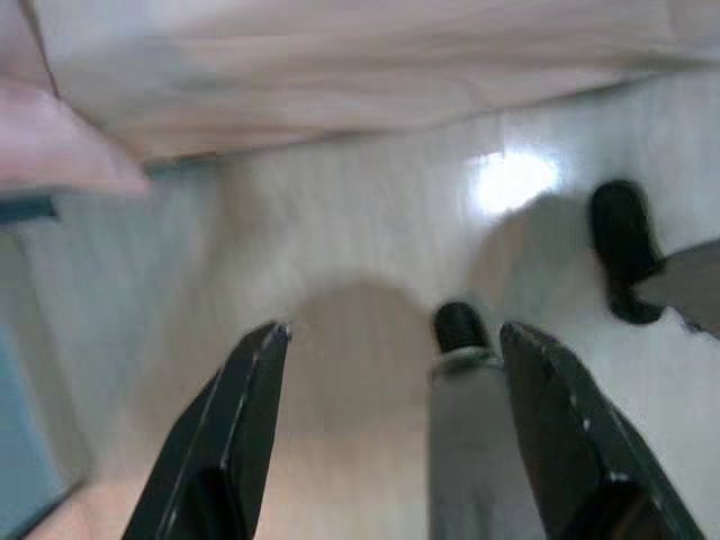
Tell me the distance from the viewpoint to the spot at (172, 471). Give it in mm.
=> I'd say 66 millimeters.
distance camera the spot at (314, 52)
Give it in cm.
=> Estimated at 24.5 centimeters.
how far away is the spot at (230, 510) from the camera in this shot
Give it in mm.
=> About 72 millimeters.
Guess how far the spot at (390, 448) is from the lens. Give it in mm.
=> Approximately 686 millimeters.
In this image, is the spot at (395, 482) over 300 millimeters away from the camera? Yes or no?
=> yes
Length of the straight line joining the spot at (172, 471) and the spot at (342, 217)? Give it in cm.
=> I'd say 58.3 centimeters.
